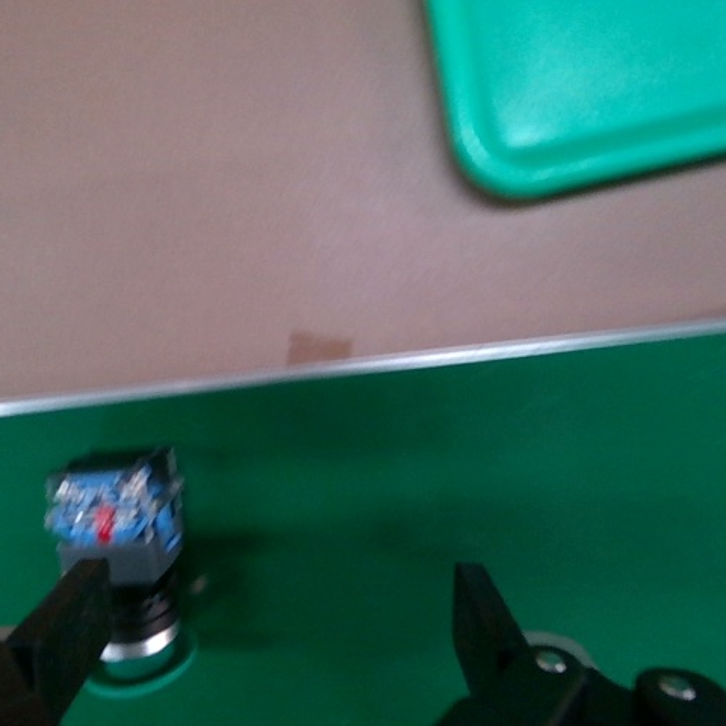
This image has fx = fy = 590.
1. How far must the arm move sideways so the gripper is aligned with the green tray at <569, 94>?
From here, 0.115 m right.
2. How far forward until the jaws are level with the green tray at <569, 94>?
Still 0.102 m.
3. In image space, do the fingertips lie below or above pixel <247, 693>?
The fingertips appear above pixel <247, 693> in the picture.
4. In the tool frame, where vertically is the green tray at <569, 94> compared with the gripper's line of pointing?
0.164 m up relative to the gripper axis.
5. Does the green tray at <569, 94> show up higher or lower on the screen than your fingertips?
The green tray at <569, 94> is higher in the image.
